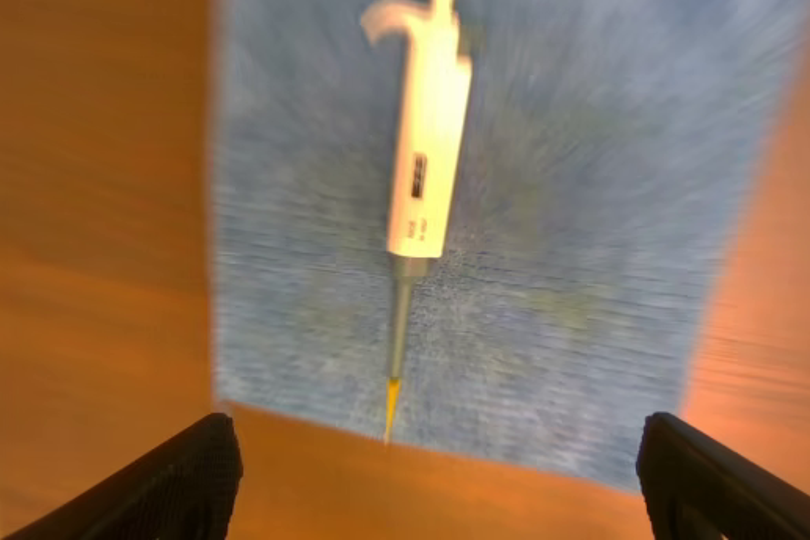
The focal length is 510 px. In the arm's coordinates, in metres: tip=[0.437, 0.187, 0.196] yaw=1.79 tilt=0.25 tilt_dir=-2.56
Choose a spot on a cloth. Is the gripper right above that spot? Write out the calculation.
Cloth: pixel (609, 211)
Where the gripper would land: (480, 240)
Offset right in the image ≈ 0.070 m
Offset up in the image ≈ 0.019 m
Image right, in the arm's axes = (cos(yaw), sin(yaw)) = (cos(1.79), sin(1.79)) = (-0.217, 0.976)
Image up, in the arm's axes = (-sin(yaw), cos(yaw)) = (-0.976, -0.217)
Move = offset right · image right + offset up · image up = 0.070 · (-0.217, 0.976) + 0.019 · (-0.976, -0.217) = (-0.034, 0.064) m
New position = tip + move = (0.437, 0.187) + (-0.034, 0.064) = (0.403, 0.251) m
Distance to move = √((-0.034)² + 0.064²) = 0.072 m
Lined up (within 0.02 m)? 0.072 ≥ 0.02, so no
